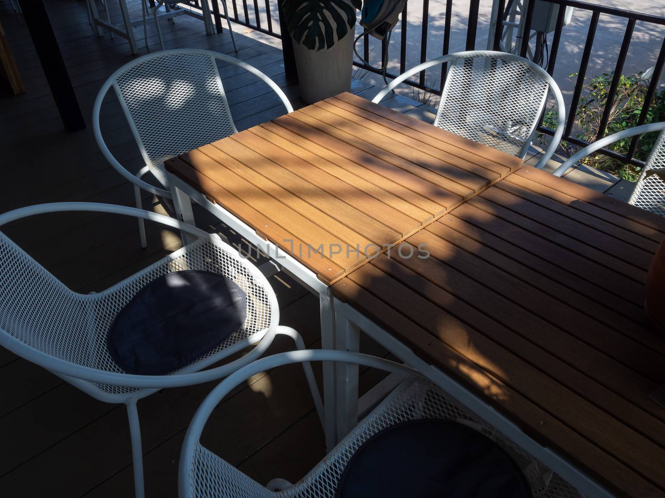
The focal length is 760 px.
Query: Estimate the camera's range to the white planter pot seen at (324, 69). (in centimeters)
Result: I'd say 368.6 centimeters.
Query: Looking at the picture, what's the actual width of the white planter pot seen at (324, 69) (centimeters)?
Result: I'd say 36.3 centimeters.
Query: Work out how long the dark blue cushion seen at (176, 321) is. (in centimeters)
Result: It comes to about 38.1 centimeters.
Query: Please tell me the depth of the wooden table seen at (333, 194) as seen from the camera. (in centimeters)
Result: Around 201.5 centimeters.
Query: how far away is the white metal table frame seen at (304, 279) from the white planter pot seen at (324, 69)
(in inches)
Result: Approximately 82.3 inches.
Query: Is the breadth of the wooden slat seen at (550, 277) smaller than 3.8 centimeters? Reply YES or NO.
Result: NO
